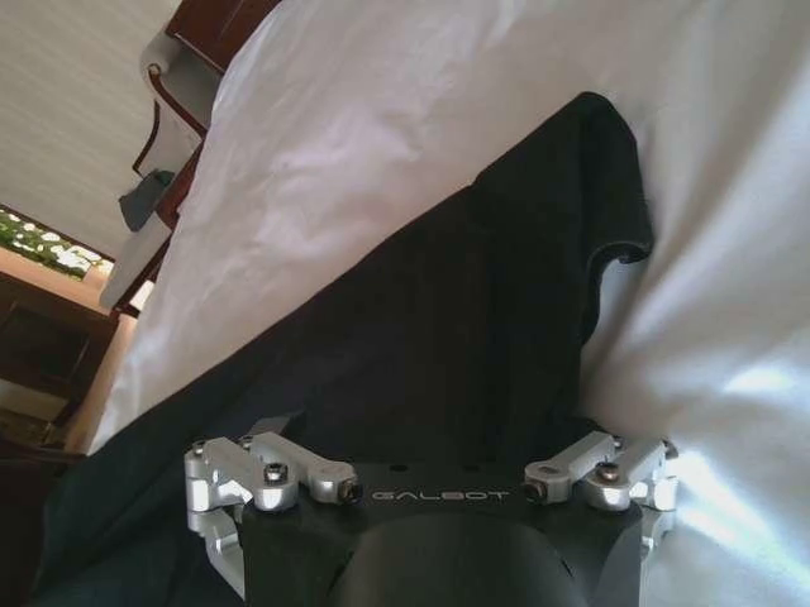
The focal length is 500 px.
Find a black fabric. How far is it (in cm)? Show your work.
Location: (139, 202)
Edge pixels: (125, 221), (159, 170)
Apparent size = √((159 − 125)² + (221 − 170)²) = 61 px
Real size ≈ 43.9 cm
Distance from the camera = focal length × real size / apparent size = 500 × 43.9 / 61 = 359.8 cm
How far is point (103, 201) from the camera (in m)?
3.755
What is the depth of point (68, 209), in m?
3.773
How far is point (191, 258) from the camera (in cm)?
64.8
